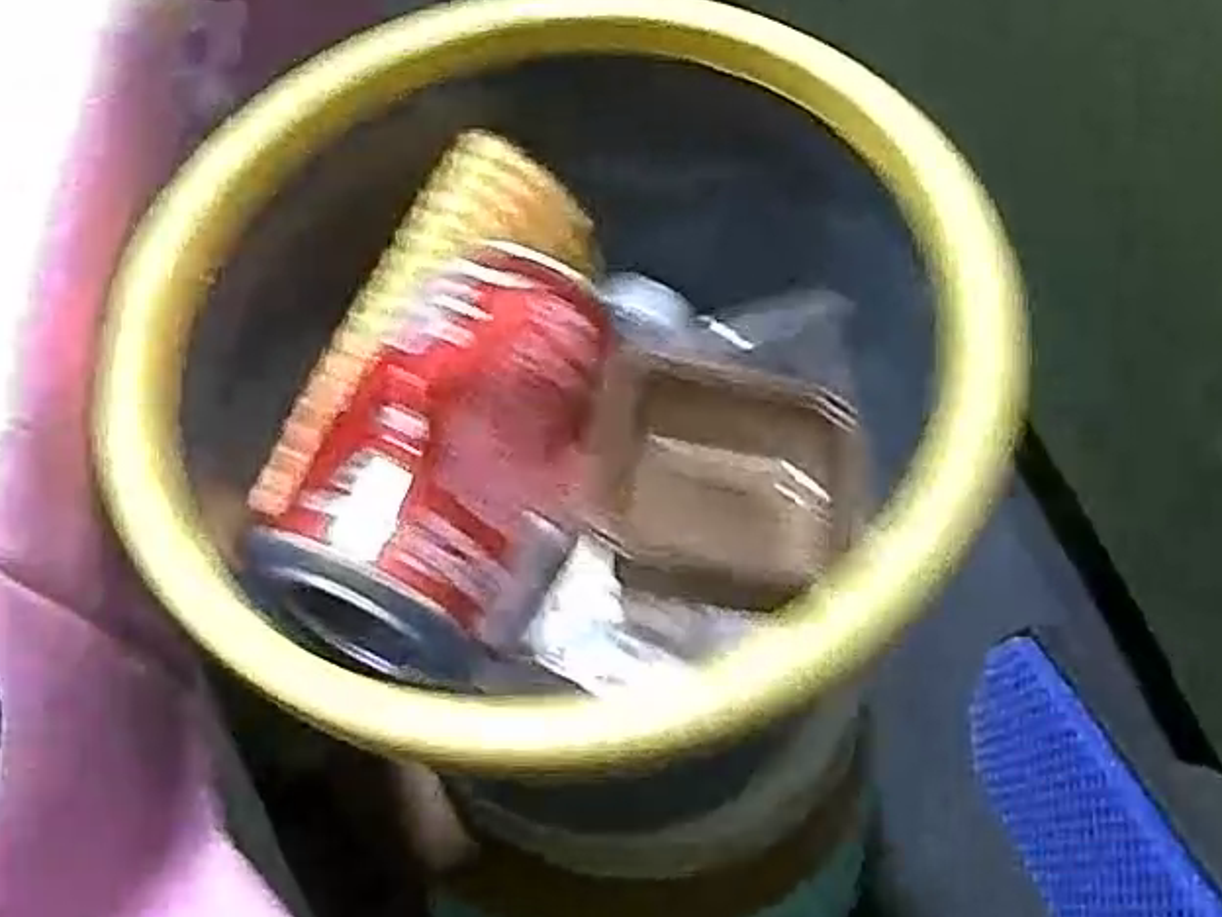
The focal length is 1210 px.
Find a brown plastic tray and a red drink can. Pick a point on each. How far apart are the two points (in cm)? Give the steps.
Brown plastic tray: at (727, 479), depth ≈ 31.8 cm
Red drink can: at (433, 514), depth ≈ 30.2 cm
Gap in the image plane ≈ 7.9 cm
Depth gap = 31.8 − 30.2 = 1.6 cm
Distance = √(gap in the image plane² + depth gap²) = √(7.9² + 1.6²) = 8.1 cm
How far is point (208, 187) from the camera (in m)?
0.350
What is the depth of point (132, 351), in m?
0.318
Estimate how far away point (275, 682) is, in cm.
25.4
